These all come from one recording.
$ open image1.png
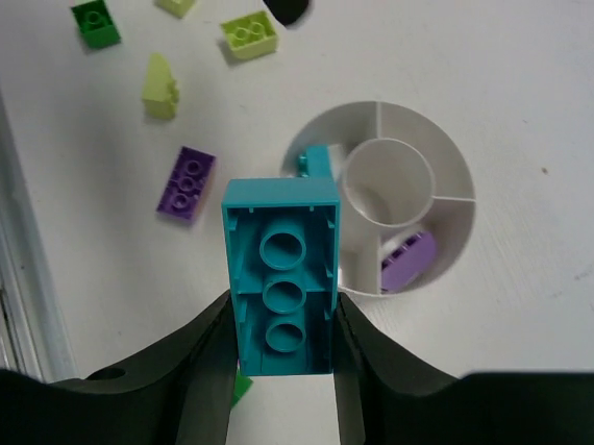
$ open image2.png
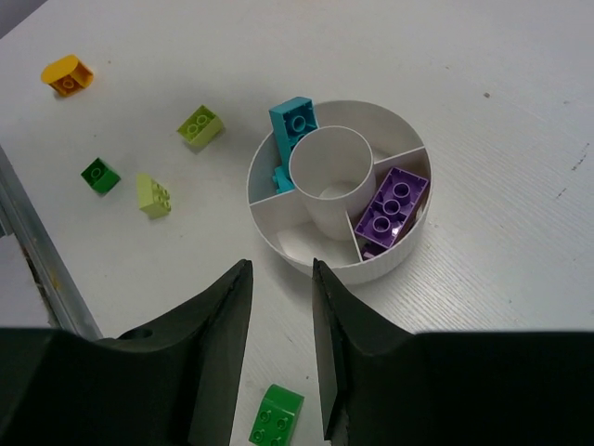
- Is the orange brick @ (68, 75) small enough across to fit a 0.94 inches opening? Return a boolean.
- false
